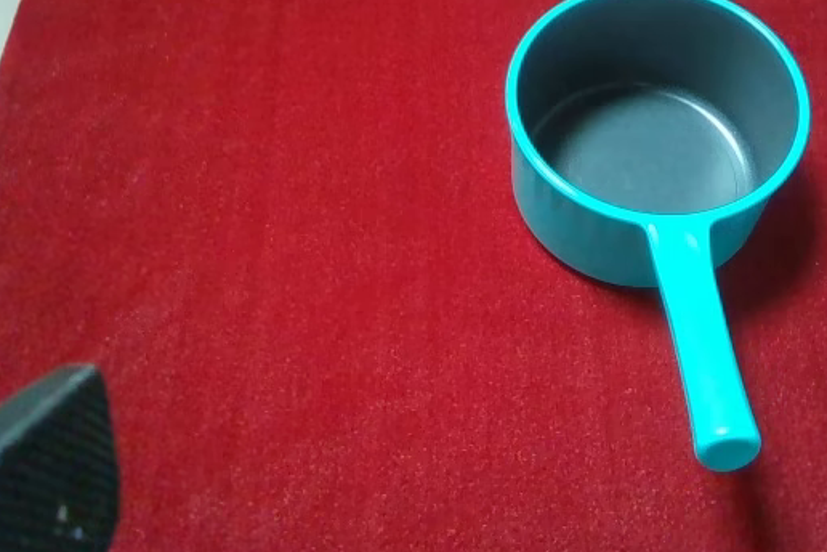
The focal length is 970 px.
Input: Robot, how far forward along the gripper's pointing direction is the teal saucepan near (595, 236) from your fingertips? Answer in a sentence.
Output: The fingertips would draw even with the teal saucepan near (595, 236) after a forward move of 21.7cm.
